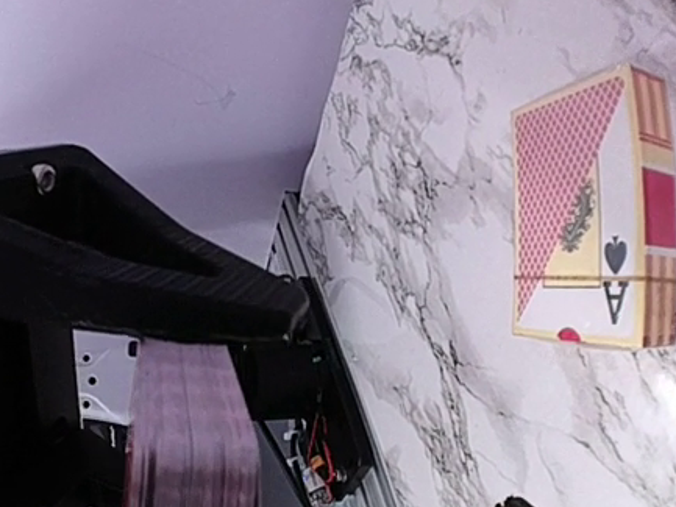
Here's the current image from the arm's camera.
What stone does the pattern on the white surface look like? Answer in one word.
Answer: Marble
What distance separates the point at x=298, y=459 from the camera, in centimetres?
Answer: approximately 47.2cm
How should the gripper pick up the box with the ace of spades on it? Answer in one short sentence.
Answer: Grip it gently by two opposite sides so the box isn't crushed.
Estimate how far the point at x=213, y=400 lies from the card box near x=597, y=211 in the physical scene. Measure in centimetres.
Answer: approximately 14.8cm
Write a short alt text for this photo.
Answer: Playing card box near a black robot gripper
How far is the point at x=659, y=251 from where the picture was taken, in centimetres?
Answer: approximately 15.0cm
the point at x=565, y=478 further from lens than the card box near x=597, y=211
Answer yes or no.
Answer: yes
